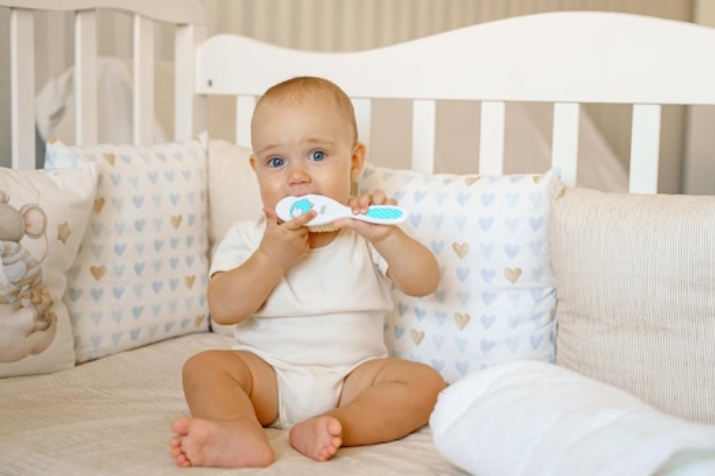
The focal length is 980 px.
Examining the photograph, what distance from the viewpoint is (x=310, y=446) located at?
0.98 m

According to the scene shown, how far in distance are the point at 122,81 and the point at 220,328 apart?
1.62 feet

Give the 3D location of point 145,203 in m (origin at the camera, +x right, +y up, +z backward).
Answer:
(-0.30, 0.05, -1.41)

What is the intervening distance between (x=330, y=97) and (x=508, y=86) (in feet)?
1.04

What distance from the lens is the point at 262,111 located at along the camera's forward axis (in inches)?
45.9

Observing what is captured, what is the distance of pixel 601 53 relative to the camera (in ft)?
4.28

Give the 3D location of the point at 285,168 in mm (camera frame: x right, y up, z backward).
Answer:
(-84, 82, -1157)

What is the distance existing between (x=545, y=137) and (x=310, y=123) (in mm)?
1655

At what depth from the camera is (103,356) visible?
4.49ft

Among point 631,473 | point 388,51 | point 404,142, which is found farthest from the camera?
point 404,142

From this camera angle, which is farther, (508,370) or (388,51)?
(388,51)

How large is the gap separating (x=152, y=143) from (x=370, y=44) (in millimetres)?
831

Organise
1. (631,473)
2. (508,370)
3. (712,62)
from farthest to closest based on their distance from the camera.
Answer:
(712,62), (508,370), (631,473)

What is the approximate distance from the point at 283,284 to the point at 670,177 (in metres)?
2.33

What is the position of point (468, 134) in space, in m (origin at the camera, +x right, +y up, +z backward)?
(0.27, 0.25, -2.37)

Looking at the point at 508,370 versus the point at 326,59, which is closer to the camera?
the point at 508,370

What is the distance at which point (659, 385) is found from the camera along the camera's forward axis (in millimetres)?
1119

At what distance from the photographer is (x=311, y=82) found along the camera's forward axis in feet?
3.85

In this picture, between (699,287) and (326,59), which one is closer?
(699,287)

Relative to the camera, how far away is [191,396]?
1067mm

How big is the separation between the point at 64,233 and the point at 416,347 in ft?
1.57

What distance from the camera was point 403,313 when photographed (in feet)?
4.26

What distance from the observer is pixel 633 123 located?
1305mm
